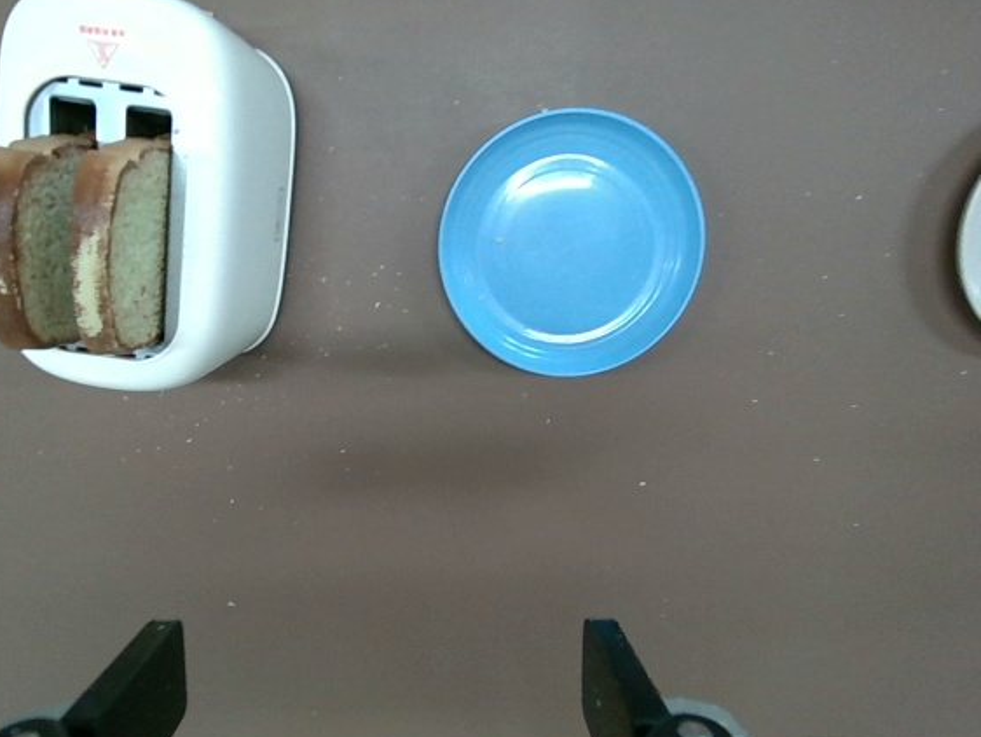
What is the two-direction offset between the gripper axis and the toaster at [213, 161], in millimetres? 107 to the left, 162 up
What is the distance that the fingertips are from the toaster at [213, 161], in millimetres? 292
